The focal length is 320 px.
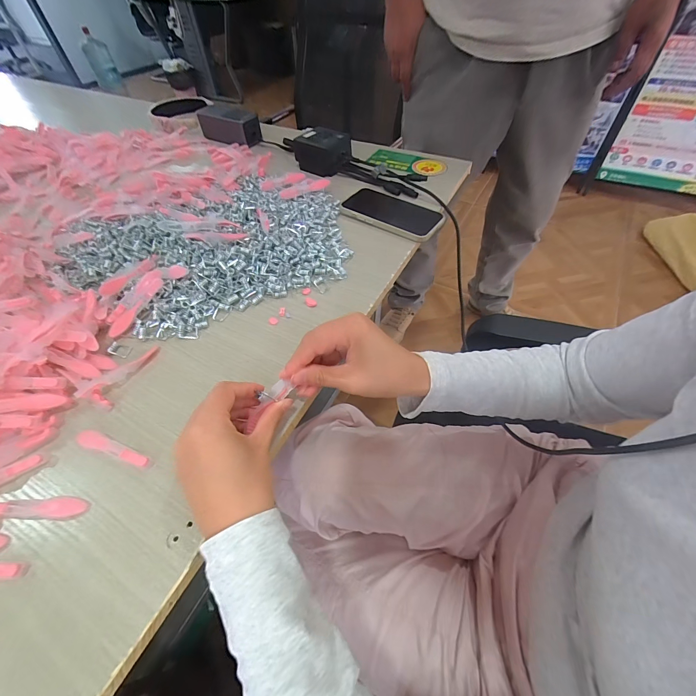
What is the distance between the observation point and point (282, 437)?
27.7 cm

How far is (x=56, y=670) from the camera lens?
188 millimetres

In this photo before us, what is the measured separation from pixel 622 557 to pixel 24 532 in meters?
0.40

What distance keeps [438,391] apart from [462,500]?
0.16m

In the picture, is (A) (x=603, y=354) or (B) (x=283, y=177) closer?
(A) (x=603, y=354)

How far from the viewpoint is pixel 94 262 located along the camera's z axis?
1.317 feet

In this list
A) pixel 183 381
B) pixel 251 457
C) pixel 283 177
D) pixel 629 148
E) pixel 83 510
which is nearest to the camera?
pixel 251 457

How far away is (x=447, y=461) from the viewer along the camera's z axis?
0.35m

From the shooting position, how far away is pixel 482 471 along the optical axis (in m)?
0.36

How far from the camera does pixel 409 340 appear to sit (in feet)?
3.91

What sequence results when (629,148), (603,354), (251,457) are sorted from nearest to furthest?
(251,457)
(603,354)
(629,148)

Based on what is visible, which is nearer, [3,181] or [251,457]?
[251,457]

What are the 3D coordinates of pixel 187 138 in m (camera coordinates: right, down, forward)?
(-0.332, -0.433, 0.653)

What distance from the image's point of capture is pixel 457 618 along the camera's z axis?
0.34 m

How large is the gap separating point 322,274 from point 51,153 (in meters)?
0.64

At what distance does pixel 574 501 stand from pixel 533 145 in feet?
2.39

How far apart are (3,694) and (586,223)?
7.438 feet

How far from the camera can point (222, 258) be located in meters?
0.38

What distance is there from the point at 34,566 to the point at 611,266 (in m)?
1.95

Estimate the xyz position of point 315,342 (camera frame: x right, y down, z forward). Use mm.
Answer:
(-26, -4, 248)

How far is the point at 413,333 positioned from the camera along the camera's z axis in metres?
1.21

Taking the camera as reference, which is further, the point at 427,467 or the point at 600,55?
the point at 600,55

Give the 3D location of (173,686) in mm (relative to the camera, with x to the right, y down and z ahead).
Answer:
(-236, 459, 428)
